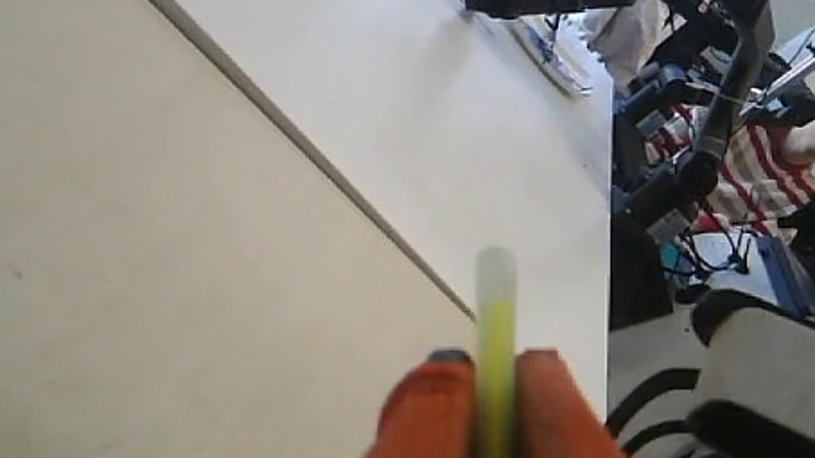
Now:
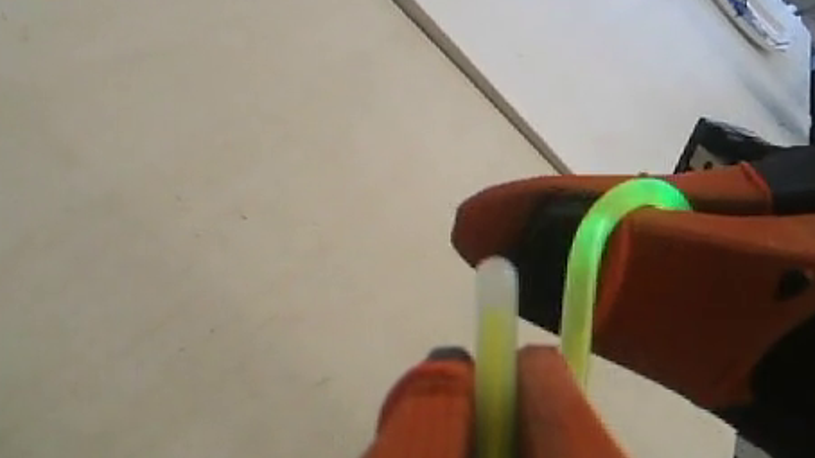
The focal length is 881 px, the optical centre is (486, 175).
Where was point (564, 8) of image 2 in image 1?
[376, 53]
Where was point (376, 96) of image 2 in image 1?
[174, 143]
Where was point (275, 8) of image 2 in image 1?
[61, 52]
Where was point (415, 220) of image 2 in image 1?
[215, 270]
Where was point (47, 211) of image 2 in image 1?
out of view
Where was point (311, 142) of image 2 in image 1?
[100, 193]
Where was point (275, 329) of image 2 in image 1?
[54, 394]
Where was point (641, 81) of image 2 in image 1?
[453, 125]
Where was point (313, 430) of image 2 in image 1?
out of view
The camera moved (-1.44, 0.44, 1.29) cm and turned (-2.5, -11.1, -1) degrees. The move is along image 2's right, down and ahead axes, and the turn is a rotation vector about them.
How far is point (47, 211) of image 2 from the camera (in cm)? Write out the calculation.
Same point in image 1: out of view, so can't triangulate
Depth ≈ 38.2 cm
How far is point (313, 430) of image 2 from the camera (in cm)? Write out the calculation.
Same point in image 1: out of view, so can't triangulate
Depth ≈ 40.3 cm
